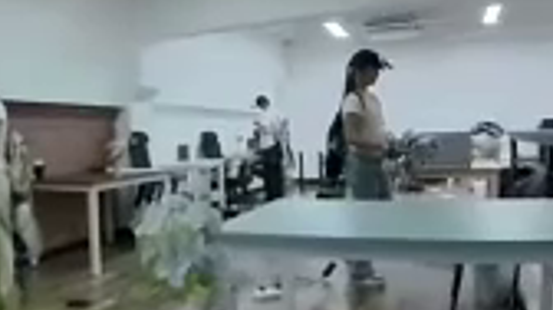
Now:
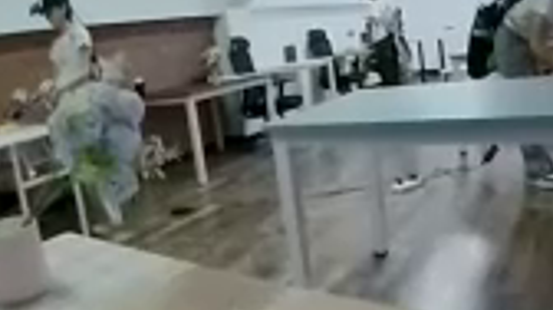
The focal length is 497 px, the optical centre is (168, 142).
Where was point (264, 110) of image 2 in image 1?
[157, 205]
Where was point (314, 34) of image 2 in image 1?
[206, 136]
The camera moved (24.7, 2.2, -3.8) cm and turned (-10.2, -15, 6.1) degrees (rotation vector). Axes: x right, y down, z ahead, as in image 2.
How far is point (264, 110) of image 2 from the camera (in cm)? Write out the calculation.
Same point in image 1: (157, 205)
Lens distortion: small
Corrected for the turn = (157, 205) rotated by (10.2, 15, -6.1) degrees = (291, 110)
Shift in x = 291 - 264 = 27 px
Pixels from centre = 291 - 168 = 123 px
Depth = (focal length * move right - pixels from centre * move ahead) / shift = (497 * 24.7 - 123 * (-3.8)) / 27 = (12275.9 - (-467.4)) / 27 = 12743.3 / 27 = 472.0 cm
